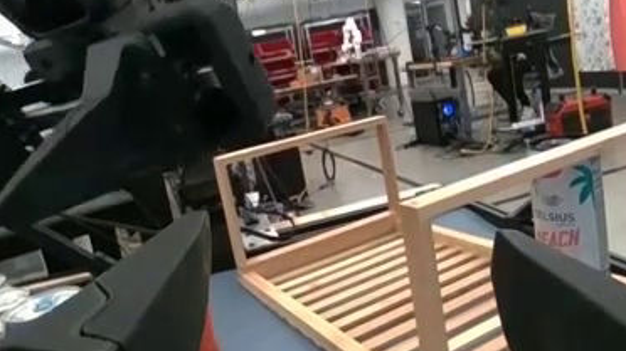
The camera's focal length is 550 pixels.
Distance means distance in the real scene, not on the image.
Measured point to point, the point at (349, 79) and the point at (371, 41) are 0.51m apart.
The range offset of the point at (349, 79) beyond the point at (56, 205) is 5.11m.
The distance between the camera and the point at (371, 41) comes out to 5.48m.
